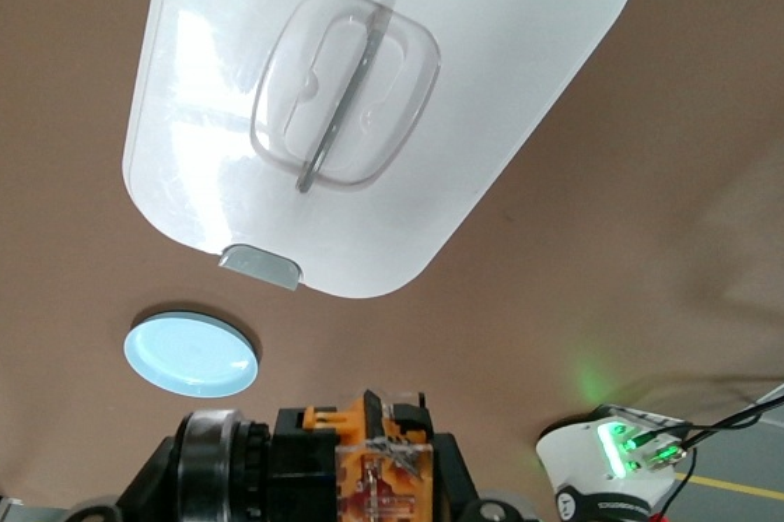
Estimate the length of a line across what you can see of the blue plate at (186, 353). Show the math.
Actual size ≈ 18.4 cm
Edges: (125, 354), (254, 354)
Apparent size = 254 − 125 = 129 px
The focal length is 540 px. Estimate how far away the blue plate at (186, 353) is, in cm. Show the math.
Depth = focal length × actual size / apparent size = 540 × 18.4 / 129 = 77.0 cm
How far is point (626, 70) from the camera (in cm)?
46.7
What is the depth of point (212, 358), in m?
0.771
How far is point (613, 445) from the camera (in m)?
0.782
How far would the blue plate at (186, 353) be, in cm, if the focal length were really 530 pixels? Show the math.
Depth = focal length × actual size / apparent size = 530 × 18.4 / 129 = 75.6 cm
